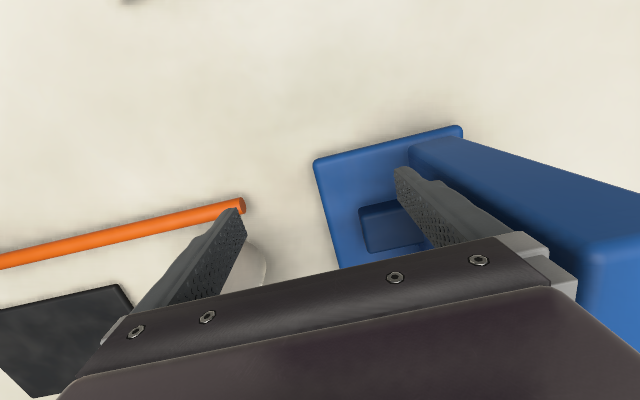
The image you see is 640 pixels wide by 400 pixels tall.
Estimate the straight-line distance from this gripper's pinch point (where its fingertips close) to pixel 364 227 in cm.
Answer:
5.9

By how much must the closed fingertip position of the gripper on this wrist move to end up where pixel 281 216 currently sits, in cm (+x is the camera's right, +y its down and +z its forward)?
(-3.6, 1.4, 7.2)

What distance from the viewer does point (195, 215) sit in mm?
239

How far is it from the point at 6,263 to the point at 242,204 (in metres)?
0.240

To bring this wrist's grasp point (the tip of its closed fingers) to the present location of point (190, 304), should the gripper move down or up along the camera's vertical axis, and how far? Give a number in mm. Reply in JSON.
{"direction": "down", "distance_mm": 28}

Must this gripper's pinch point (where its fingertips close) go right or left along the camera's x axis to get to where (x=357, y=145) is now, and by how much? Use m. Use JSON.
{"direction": "right", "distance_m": 0.035}

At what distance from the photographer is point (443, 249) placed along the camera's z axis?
7.2cm

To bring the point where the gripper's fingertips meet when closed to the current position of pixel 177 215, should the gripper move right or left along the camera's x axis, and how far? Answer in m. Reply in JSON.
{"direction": "left", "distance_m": 0.129}

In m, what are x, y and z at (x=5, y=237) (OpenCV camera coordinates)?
(-0.314, 0.037, 0.262)

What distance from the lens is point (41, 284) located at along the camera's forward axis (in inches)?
11.19

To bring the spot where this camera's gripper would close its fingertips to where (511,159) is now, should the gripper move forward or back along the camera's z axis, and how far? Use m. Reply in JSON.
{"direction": "back", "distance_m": 0.046}

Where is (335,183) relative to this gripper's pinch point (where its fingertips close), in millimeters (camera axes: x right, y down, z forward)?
(16, -17, 45)

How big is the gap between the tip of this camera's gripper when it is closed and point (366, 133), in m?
0.085

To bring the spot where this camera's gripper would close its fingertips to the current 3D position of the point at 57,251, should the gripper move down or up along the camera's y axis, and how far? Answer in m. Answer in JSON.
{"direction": "down", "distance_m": 0.047}

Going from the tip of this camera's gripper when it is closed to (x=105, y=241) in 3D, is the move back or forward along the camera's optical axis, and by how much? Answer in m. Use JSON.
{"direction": "forward", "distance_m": 0.062}

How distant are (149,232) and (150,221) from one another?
0.010 m

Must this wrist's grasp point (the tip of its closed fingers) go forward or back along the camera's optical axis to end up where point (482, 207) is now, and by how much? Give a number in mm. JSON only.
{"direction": "back", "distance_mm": 65}

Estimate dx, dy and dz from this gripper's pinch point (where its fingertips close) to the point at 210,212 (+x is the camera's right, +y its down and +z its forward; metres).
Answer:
(-0.097, 0.009, 0.052)

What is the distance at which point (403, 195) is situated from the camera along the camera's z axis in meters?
0.163
